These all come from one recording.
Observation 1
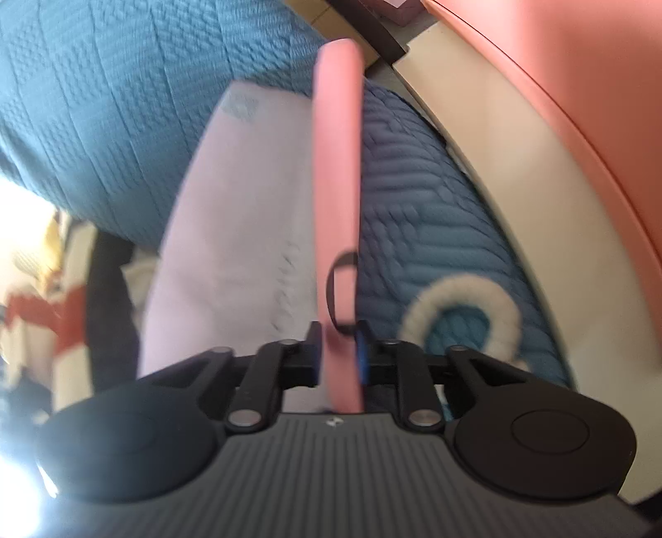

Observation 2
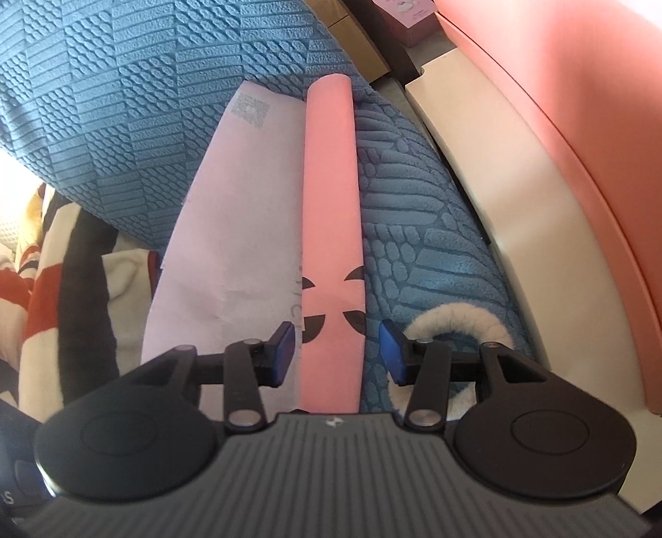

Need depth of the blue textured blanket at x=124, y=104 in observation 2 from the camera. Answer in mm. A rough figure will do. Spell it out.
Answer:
Two hundred three millimetres.
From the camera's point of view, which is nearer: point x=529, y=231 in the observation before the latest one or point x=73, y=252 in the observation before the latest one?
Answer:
Point x=529, y=231 in the observation before the latest one.
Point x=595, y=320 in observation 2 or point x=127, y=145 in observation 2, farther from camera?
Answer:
Point x=127, y=145 in observation 2.
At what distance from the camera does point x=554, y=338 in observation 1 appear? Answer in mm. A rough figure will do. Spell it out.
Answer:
One hundred thirty-one millimetres.
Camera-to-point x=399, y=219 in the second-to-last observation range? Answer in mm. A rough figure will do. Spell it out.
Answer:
One hundred sixty-three millimetres.
